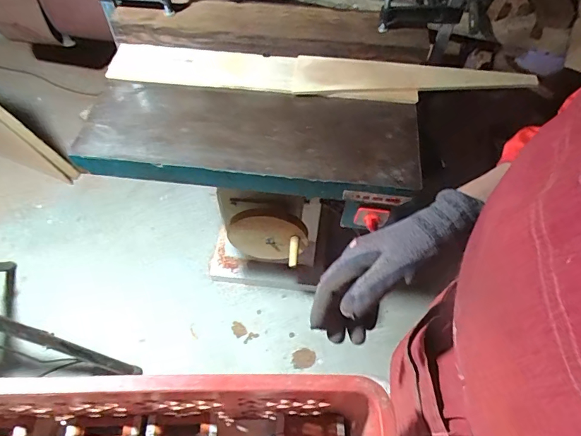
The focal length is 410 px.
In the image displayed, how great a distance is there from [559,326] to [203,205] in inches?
58.25

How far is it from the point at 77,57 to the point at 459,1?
1593 millimetres

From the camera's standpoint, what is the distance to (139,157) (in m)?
0.741

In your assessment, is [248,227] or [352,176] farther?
[248,227]

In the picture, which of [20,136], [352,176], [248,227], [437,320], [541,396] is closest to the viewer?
[541,396]

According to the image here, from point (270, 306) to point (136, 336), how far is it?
1.462ft

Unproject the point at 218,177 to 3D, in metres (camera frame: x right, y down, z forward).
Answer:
(-0.129, -0.074, 0.742)

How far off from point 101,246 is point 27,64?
129.3cm

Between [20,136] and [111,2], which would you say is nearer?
[111,2]

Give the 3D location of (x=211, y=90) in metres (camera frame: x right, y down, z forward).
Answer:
(-0.159, -0.257, 0.832)

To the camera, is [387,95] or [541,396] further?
[387,95]

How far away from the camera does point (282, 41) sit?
0.863m

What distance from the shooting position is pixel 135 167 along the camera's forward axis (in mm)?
748

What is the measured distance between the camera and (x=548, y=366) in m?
0.183

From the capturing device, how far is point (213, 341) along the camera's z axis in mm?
1346

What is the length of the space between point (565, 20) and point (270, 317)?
1.226m

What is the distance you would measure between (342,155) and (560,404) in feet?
1.959

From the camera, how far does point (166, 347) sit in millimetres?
1318

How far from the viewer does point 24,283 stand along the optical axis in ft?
4.686

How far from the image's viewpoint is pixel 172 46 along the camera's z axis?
875 millimetres

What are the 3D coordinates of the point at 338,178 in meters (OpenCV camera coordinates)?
(0.083, -0.069, 0.716)

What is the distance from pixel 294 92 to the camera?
831mm

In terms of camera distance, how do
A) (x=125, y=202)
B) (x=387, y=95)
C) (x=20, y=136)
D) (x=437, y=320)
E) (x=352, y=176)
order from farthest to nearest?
(x=125, y=202) > (x=20, y=136) > (x=387, y=95) > (x=352, y=176) > (x=437, y=320)
